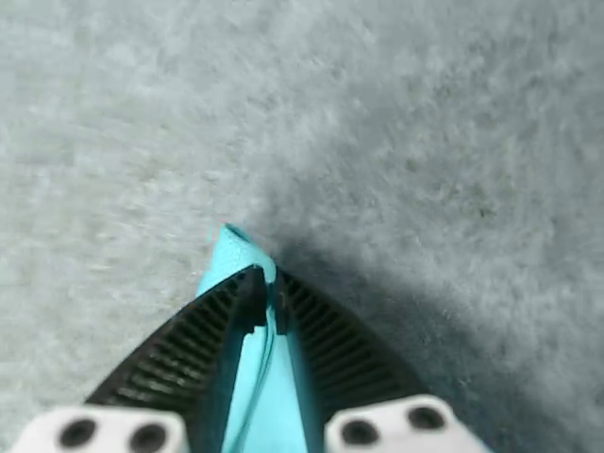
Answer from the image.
1. Distance of the point at (242, 322) from the lens?
11.0 centimeters
2. Find the distance between the point at (242, 322) and the point at (107, 304).
9.4 centimeters
3. Of the point at (579, 164) and the point at (228, 173), which sits deeper in the scene?
The point at (228, 173)
4. Guess how far the point at (107, 304) is from the lens.
17.9 centimeters
5. Work out how far the point at (14, 422) is from the camera's viewpoint.
19.7 centimeters
6. How far into the scene is the point at (554, 439), counting from the camera?
12.9 centimeters
7. Quick one: depth of the point at (58, 255)?
18.3 centimeters
